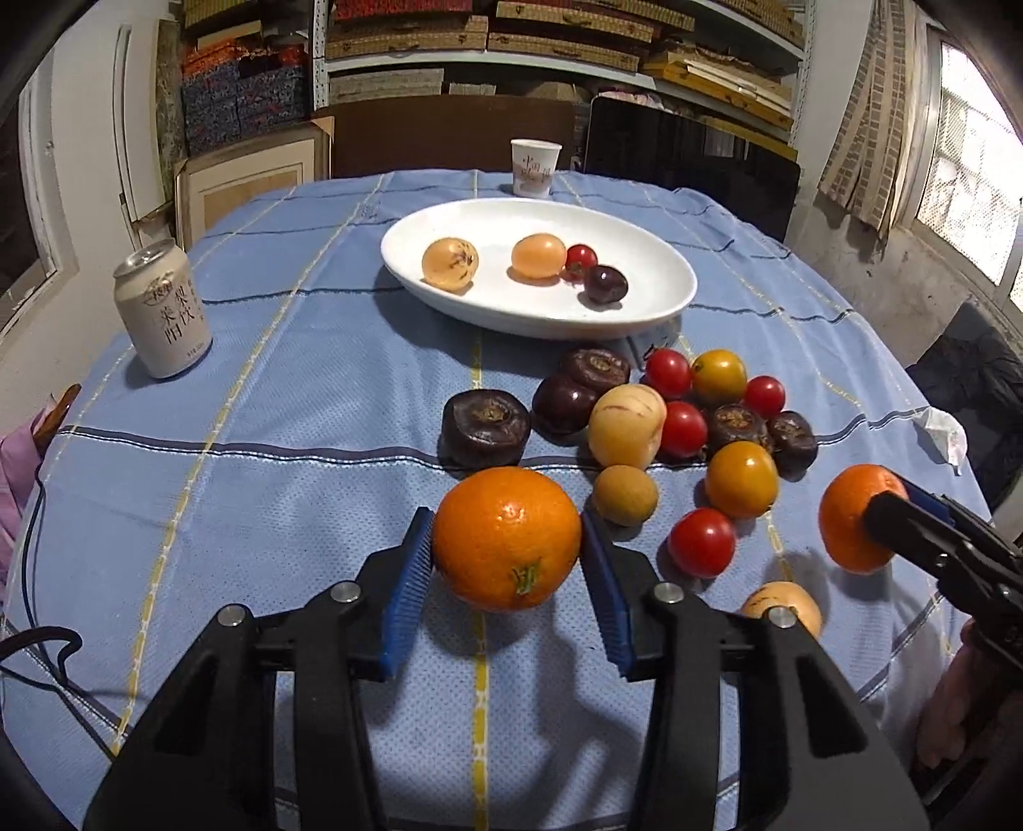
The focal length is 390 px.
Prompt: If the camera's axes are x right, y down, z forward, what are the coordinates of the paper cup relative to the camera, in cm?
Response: (4.1, -36.1, 45.6)

